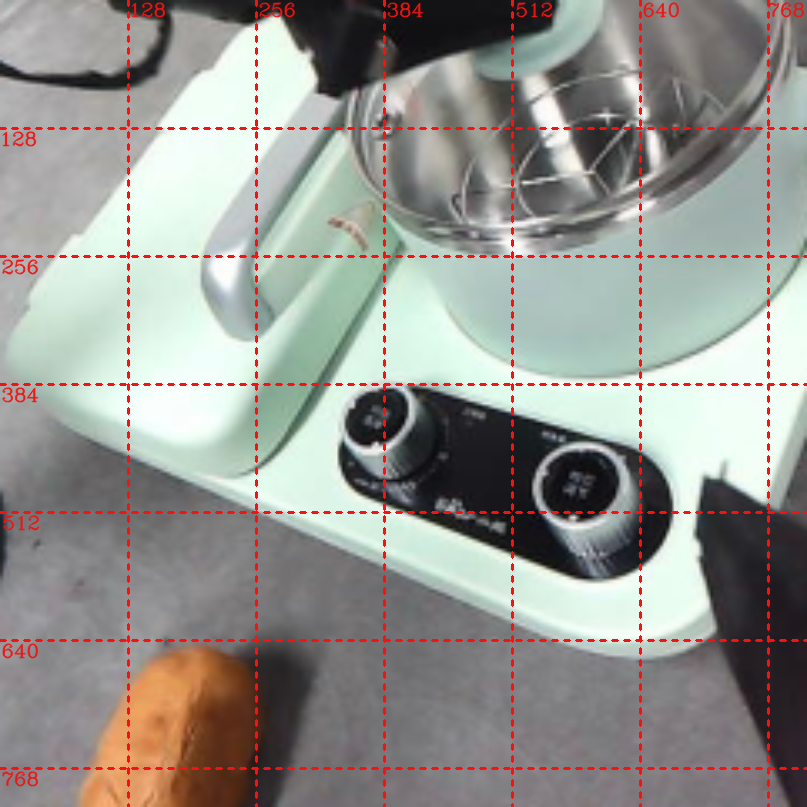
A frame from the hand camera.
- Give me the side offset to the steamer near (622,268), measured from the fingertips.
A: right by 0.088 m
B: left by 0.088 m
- A
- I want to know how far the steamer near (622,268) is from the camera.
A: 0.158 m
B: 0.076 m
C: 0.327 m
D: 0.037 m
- C
